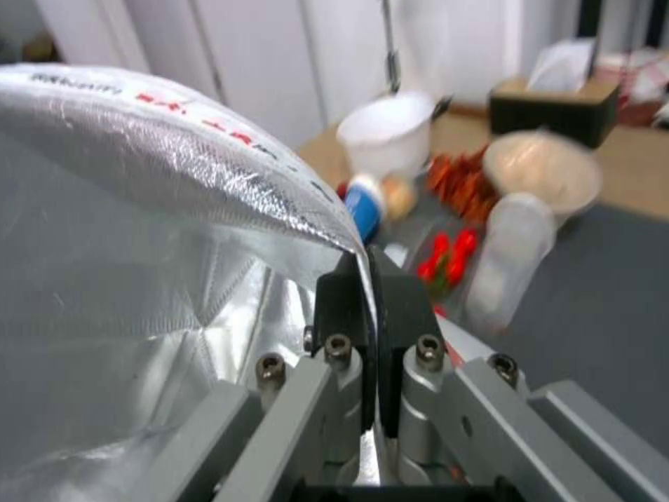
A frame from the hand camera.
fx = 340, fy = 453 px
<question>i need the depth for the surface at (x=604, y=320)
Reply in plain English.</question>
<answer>The surface at (x=604, y=320) lies at roughly 41.2 cm from the camera.</answer>
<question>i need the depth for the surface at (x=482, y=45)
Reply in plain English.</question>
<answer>The surface at (x=482, y=45) lies at roughly 81.8 cm from the camera.</answer>
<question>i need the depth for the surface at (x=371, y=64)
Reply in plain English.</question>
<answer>The surface at (x=371, y=64) lies at roughly 121.2 cm from the camera.</answer>
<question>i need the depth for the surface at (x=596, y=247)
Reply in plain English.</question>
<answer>The surface at (x=596, y=247) lies at roughly 49.1 cm from the camera.</answer>
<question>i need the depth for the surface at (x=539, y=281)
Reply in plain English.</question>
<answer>The surface at (x=539, y=281) lies at roughly 47.5 cm from the camera.</answer>
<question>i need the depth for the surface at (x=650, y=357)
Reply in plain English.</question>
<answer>The surface at (x=650, y=357) lies at roughly 36.7 cm from the camera.</answer>
